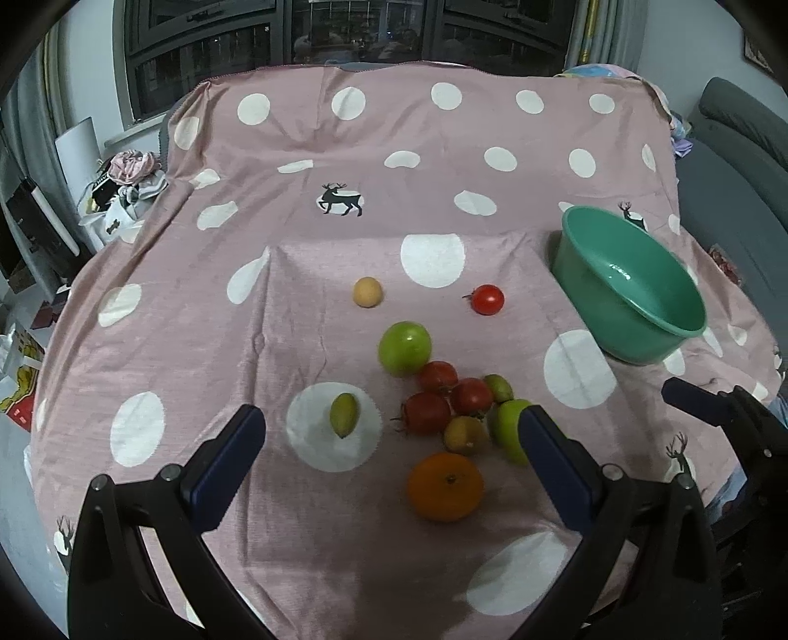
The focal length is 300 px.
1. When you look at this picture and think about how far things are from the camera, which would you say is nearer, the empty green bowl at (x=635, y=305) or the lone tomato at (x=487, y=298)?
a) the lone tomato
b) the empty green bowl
b)
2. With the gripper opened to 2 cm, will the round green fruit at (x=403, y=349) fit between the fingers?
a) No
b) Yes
a)
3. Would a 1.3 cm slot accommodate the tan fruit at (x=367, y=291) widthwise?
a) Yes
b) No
b)
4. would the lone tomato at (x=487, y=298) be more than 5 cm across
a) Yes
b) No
b)
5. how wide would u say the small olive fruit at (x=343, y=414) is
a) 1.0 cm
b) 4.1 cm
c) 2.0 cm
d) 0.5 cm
c)
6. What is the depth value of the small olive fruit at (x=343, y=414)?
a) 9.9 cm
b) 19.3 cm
b)
